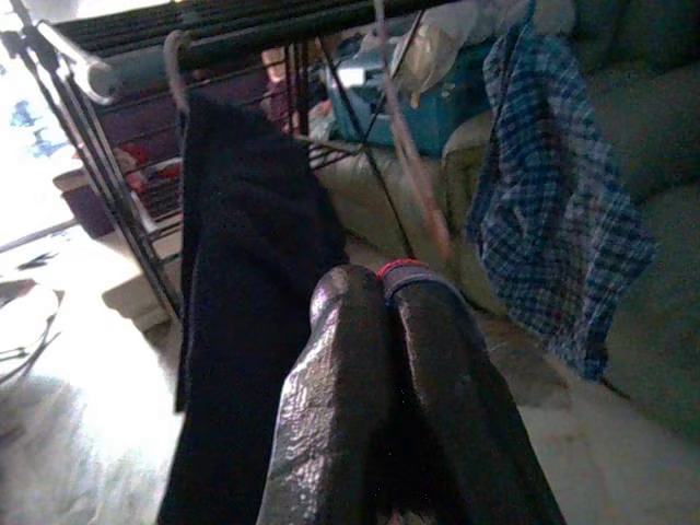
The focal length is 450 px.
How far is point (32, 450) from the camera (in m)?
1.099
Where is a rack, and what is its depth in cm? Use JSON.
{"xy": [98, 70], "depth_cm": 27.1}
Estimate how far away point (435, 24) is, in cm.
87.0
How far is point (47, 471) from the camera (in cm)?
102.9
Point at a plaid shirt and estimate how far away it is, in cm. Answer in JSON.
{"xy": [555, 229], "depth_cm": 51.2}
